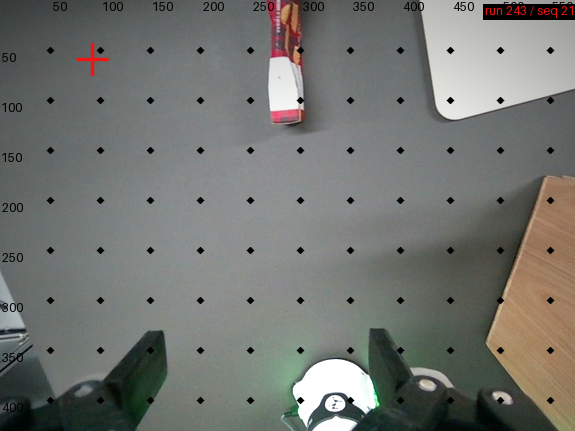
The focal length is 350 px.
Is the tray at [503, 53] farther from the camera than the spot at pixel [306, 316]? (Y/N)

N

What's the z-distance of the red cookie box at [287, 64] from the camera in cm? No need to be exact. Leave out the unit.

50

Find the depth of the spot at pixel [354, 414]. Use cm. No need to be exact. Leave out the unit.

63

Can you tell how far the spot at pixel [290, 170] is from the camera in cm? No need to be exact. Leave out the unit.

64

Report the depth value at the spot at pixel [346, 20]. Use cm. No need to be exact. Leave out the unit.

56

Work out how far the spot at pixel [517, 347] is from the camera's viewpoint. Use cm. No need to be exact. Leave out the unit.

61

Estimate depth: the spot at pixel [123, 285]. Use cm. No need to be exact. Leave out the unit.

73

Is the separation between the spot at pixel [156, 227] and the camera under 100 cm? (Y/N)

Y

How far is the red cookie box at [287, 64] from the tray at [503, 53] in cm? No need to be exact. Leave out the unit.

35

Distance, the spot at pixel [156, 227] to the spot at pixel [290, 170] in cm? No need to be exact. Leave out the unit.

29

